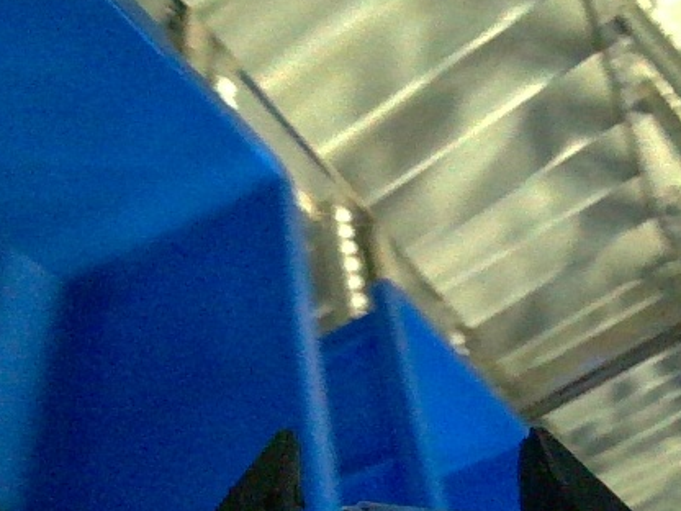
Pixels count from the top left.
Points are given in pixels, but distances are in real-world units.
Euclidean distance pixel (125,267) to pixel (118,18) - 164 mm.
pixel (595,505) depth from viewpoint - 77 mm.
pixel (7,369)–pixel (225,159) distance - 179 mm.
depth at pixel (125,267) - 435 mm.
